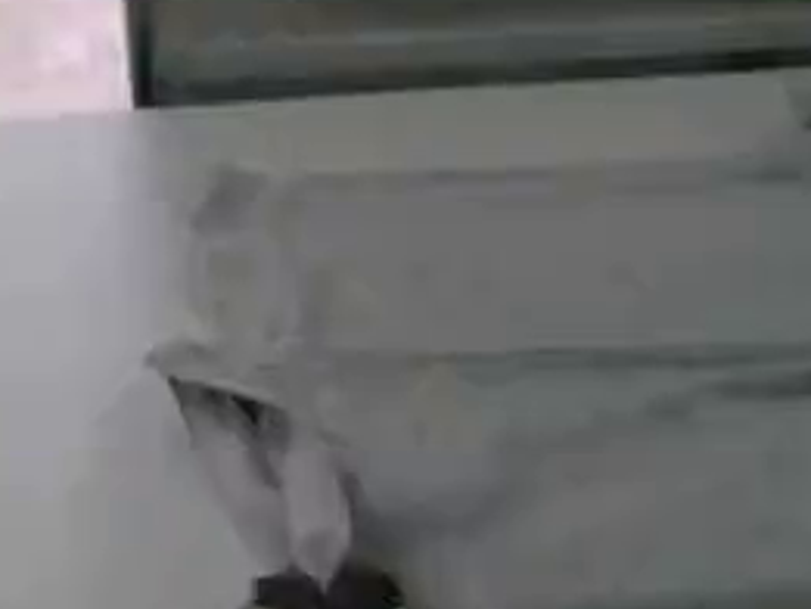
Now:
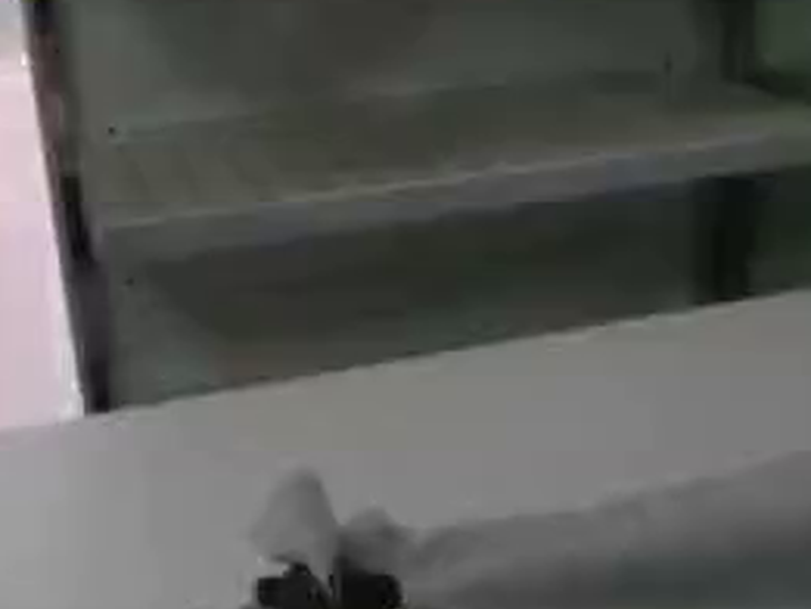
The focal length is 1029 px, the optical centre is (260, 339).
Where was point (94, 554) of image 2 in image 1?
[123, 158]
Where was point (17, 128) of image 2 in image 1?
out of view
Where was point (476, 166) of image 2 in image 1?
[489, 27]
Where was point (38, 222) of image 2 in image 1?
[117, 72]
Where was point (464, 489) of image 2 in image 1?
[365, 145]
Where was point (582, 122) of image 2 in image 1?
[596, 3]
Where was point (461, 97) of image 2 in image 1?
out of view
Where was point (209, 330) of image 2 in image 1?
hidden
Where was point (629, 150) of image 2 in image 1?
[626, 24]
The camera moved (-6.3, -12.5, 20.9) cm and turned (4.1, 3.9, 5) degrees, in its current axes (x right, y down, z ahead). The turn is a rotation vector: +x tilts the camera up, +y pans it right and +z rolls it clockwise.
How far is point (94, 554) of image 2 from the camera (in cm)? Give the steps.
Match in image 1: (123, 158)
Lens distortion: small
With the camera's turn undone = (123, 158) rotated by (-4.1, -3.9, -5) degrees = (41, 247)
Disparity in y = 247 - 554 = -307 px
Pixels from centre = 247 - 339 = -92 px
Depth = (focal length * move down - pixels from centre * move ahead) / disparity = (1029 * (-12.5) - (-92) * 20.9) / (-307) = (-12862.5 - (-1922.8)) / (-307) = -10939.7 / (-307) = 35.6 cm
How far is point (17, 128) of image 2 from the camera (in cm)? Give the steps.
Match in image 1: out of view, so can't triangulate
Depth: about 146.8 cm
